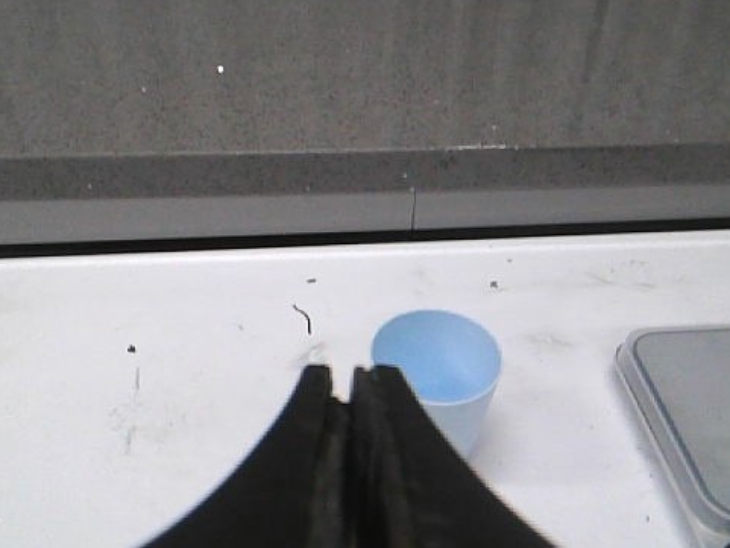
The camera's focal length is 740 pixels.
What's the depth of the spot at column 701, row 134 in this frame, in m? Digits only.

0.60

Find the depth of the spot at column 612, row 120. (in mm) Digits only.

618

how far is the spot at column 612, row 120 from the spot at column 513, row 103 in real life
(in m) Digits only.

0.08

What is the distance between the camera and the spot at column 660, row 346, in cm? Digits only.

50

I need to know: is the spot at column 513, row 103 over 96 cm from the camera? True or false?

False

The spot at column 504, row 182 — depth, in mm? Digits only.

606

